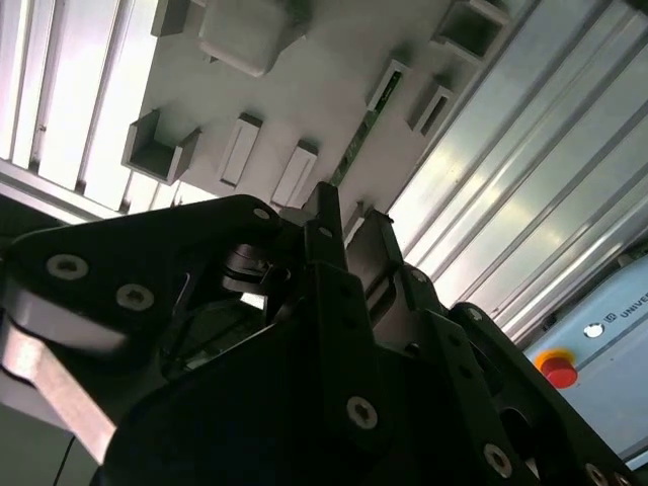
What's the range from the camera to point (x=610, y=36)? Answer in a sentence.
Measured from the camera, point (x=610, y=36) is 27 centimeters away.
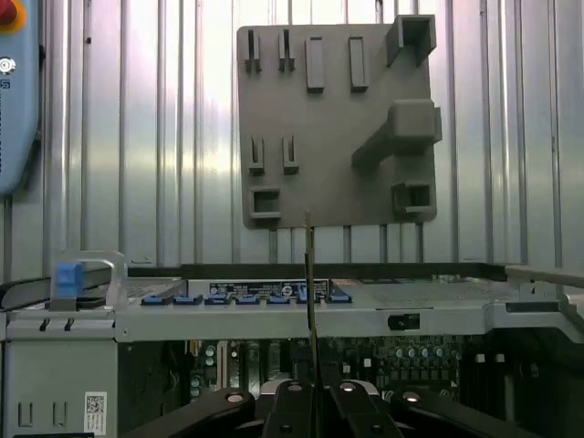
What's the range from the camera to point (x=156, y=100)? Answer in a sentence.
Measured from the camera, point (x=156, y=100) is 39 centimeters away.
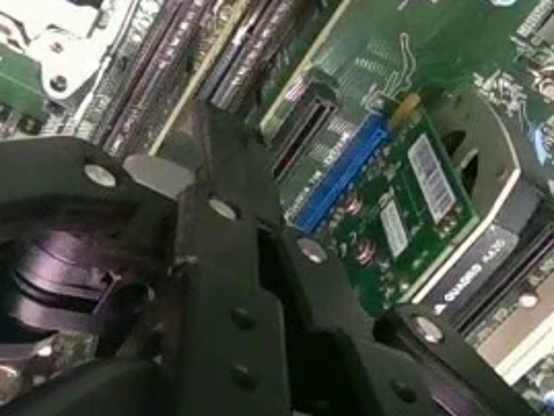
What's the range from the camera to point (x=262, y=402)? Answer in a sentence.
Measured from the camera, point (x=262, y=402) is 8 centimeters away.
